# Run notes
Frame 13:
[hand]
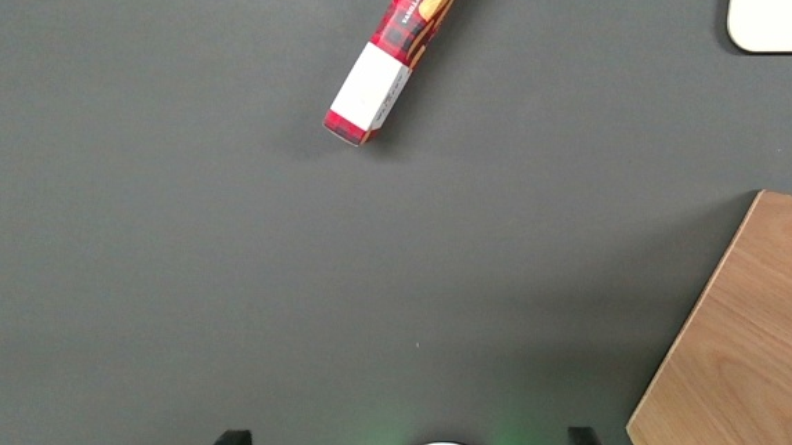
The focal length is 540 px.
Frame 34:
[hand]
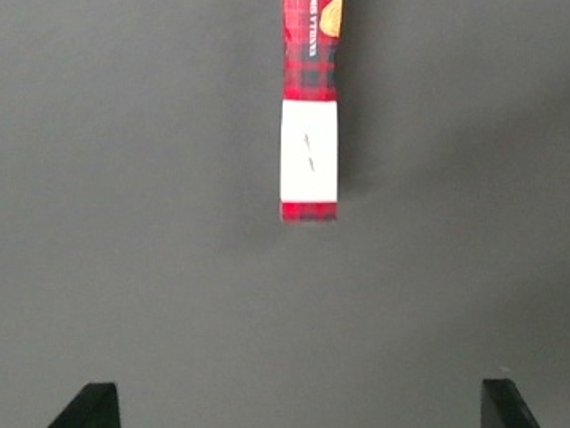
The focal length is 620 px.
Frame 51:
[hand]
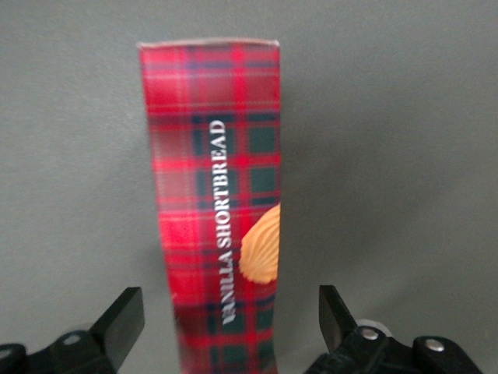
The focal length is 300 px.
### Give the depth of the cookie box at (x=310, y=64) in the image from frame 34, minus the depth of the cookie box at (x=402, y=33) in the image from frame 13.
-78 millimetres

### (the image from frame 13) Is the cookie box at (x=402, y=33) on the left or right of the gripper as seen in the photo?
left

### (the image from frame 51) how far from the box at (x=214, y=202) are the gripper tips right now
roughly 86 millimetres

